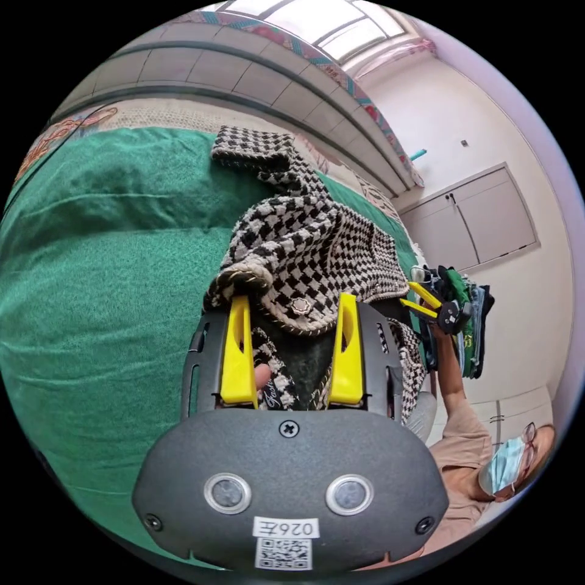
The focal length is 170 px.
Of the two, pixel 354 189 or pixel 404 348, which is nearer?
pixel 404 348

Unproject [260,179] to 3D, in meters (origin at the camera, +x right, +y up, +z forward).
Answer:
(-0.059, 0.204, 0.254)

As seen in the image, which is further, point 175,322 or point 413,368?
point 413,368

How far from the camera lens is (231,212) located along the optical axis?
24.1cm

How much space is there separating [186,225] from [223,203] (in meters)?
0.07

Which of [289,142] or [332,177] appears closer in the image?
[289,142]

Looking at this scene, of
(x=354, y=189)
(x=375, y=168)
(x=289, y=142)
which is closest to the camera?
(x=289, y=142)

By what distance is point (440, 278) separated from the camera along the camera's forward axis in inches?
28.21

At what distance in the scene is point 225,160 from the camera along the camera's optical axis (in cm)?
21.9

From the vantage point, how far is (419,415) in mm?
486

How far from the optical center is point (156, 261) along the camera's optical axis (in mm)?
164

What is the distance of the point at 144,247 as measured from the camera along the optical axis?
0.523 ft

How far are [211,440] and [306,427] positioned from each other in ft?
0.10

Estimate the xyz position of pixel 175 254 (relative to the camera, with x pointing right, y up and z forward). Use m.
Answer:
(-0.150, 0.054, 0.181)

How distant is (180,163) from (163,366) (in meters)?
0.29

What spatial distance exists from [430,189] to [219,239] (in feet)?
10.11

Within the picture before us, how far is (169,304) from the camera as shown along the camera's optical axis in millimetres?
161

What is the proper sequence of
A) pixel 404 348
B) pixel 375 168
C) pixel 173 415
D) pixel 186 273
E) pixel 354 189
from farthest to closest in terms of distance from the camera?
pixel 375 168
pixel 354 189
pixel 404 348
pixel 186 273
pixel 173 415

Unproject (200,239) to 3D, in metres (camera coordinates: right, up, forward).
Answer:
(-0.131, 0.080, 0.209)

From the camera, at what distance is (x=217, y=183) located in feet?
0.73

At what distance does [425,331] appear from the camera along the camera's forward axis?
732mm

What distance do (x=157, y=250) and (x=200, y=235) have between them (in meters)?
0.07

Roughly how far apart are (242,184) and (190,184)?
89 mm
